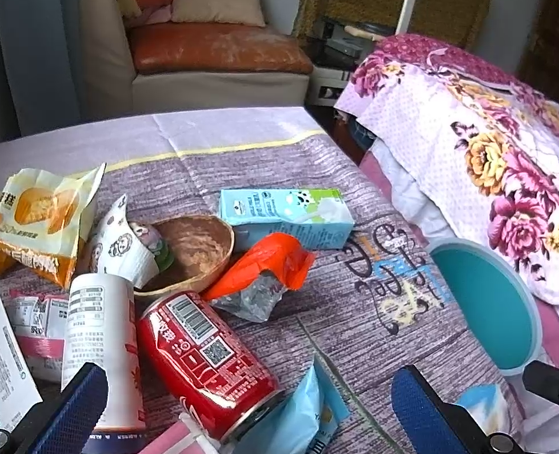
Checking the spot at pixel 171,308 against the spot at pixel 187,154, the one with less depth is the spot at pixel 171,308.
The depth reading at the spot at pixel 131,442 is 15.2 centimeters.
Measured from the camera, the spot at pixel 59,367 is 19.3 centimeters away.
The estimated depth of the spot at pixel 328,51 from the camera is 179.3 centimeters.
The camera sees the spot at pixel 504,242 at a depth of 53.4 centimeters.
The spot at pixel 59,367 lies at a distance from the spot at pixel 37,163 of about 30.7 centimeters.
